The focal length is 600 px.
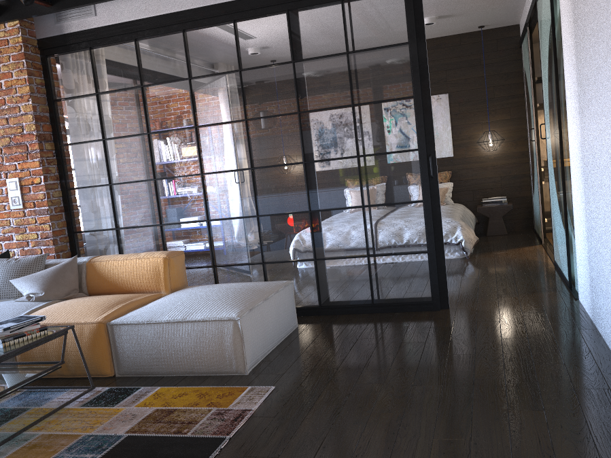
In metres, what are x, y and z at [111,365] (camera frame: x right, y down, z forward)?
(-1.19, 0.84, 3.72)

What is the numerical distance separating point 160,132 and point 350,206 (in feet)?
5.48

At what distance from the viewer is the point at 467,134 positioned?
825cm

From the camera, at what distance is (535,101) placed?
7.01 metres

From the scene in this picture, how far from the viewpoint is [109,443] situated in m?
2.73

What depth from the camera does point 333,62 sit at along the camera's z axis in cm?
442

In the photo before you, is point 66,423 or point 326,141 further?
point 326,141

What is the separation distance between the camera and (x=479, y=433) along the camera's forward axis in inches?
95.2

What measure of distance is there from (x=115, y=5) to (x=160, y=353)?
2.88 m

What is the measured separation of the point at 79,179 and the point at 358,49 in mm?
2596

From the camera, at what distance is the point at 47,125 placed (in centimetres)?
512

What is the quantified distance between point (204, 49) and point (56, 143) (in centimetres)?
156

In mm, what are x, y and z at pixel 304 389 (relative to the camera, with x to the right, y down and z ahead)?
(-7, 838, 3150)

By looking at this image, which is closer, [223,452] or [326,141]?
[223,452]

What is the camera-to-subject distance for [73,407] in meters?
3.25

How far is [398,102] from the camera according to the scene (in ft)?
14.2

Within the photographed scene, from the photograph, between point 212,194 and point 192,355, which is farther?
point 212,194

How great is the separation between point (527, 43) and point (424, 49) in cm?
308

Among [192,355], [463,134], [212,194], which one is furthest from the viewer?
[463,134]

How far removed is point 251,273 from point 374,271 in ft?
3.26

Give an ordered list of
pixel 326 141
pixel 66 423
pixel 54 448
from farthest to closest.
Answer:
pixel 326 141 → pixel 66 423 → pixel 54 448

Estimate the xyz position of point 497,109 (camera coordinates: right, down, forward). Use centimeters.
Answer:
(260, -161, 810)

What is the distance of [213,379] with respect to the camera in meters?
3.47
